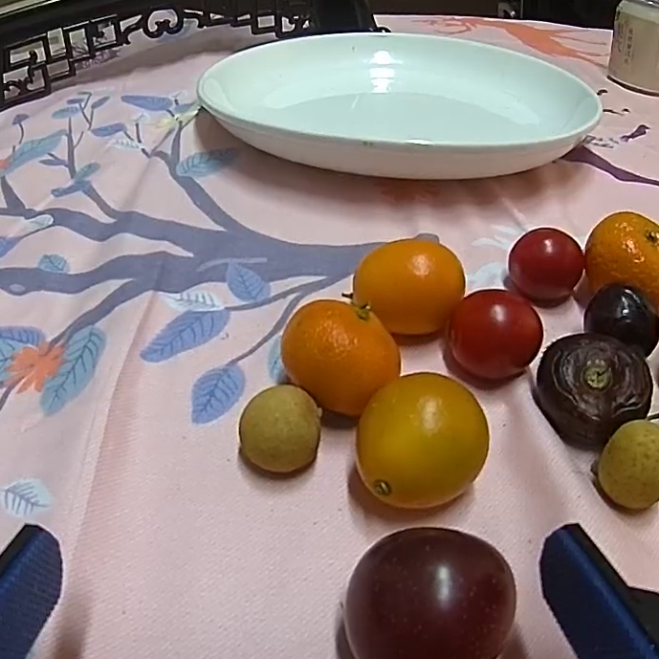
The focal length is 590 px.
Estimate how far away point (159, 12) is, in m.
0.455
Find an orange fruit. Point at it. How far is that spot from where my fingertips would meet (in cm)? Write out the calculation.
Where the fingertips would meet: at (296, 513), depth ≈ 13.1 cm
Orange fruit: at (337, 346), depth ≈ 17.1 cm
Forward = object depth − fingertip depth = 17.1 − 13.1 = 4.0 cm
Right of the fingertips ≈ 1.2 cm
Down from the fingertips ≈ -3.9 cm
Total distance = √(forward² + right² + down²) = √(4.0² + 1.2² + (-3.9)²) = 5.7 cm
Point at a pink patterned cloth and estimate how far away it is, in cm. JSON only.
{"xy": [45, 329], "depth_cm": 22.6}
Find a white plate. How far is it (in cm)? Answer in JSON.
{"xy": [369, 104], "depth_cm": 37.3}
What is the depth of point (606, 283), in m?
0.207
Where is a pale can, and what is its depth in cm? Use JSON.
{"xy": [645, 44], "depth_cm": 40.8}
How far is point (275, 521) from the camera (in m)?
0.161
